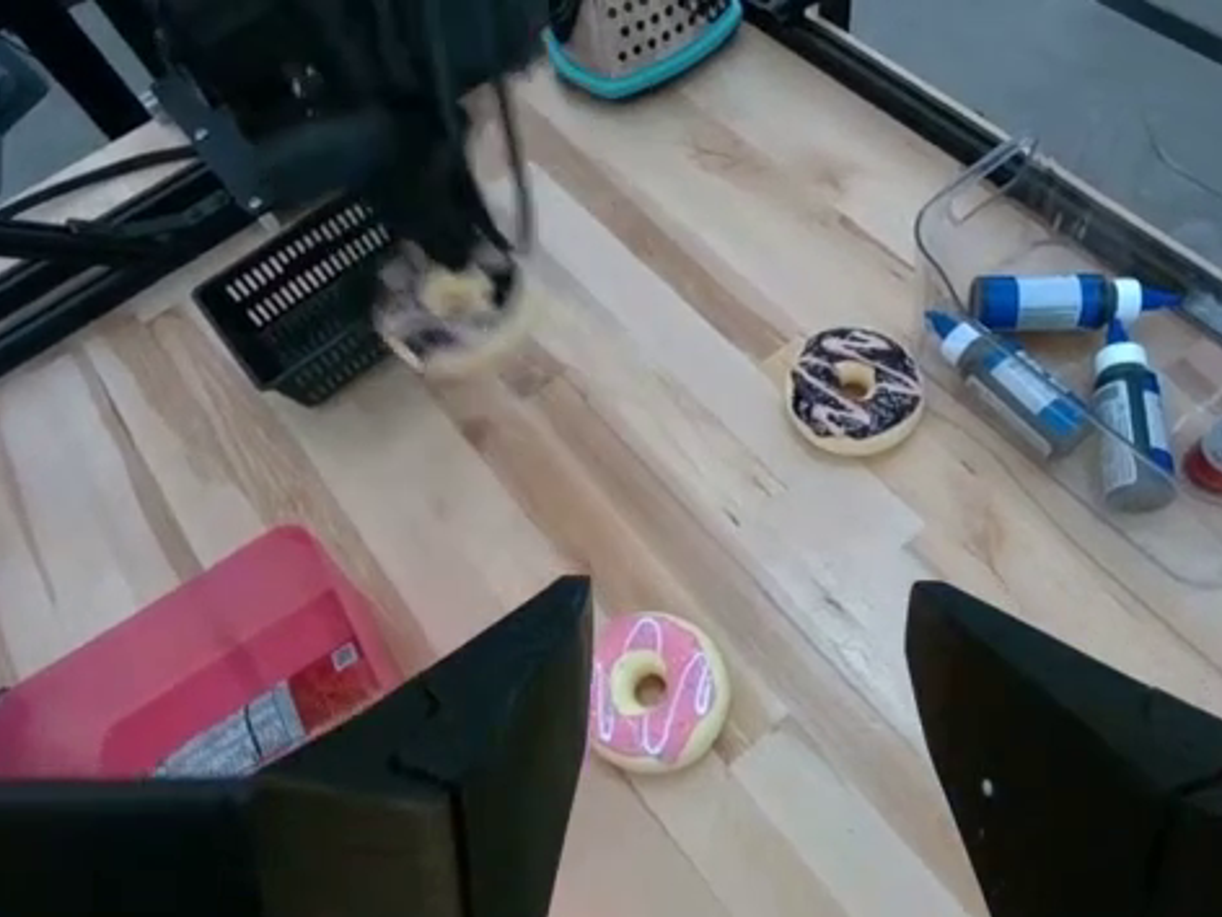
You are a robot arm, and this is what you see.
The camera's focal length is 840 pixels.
**Question:** Is the chocolate donut at column 855, row 376 too wide for the fingers, given they open to 10 centimeters? (Y/N)
**Answer:** N.

**Question:** The pink frosted donut at column 653, row 726 is the target. Which way does the chocolate donut at column 855, row 376 have to move in the image to reach it, right or left?
**Answer:** Left.

**Question:** From the camera's view, to reach the chocolate donut at column 855, row 376, which way must the black basket at column 286, row 301 travel horizontally?
**Answer:** Right.

**Question:** With the pink frosted donut at column 653, row 726 as the reference, is the chocolate donut at column 855, row 376 down or up on screen?
**Answer:** Up.

**Question:** For reaching the black basket at column 286, row 301, does the pink frosted donut at column 653, row 726 go up or down in the picture?
**Answer:** Up.

